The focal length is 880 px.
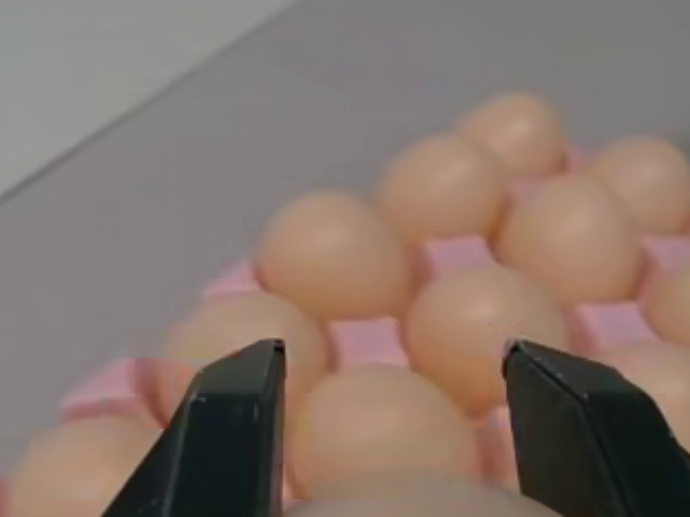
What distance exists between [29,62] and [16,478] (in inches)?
10.29

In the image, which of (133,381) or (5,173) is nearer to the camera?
(133,381)

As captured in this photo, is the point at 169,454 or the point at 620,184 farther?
the point at 620,184

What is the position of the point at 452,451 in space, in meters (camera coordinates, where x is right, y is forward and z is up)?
(0.022, 0.180, -0.040)

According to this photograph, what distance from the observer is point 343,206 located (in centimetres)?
23.9

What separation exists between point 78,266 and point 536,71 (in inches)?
9.51

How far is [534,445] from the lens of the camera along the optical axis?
0.097 metres

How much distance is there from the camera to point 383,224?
0.801ft

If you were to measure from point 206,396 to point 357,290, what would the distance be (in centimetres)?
14.4

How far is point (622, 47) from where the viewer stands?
449 millimetres

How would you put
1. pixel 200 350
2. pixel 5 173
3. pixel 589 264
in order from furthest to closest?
pixel 5 173, pixel 589 264, pixel 200 350

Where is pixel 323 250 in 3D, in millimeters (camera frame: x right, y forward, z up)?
(-5, 226, 2)

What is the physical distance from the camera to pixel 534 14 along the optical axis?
1.566 feet

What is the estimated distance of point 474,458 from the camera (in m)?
0.185

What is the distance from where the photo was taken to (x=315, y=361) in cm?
20.3

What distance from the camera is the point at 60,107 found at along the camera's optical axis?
353mm

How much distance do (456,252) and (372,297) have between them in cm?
3.3

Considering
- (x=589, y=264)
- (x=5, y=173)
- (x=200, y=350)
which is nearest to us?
(x=200, y=350)

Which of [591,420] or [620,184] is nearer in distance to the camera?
[591,420]

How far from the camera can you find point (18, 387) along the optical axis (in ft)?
0.757

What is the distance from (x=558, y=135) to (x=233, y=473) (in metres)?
0.248

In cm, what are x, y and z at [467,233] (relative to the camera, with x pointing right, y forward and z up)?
(3.5, 25.6, 0.7)

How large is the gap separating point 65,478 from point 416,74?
0.288 metres
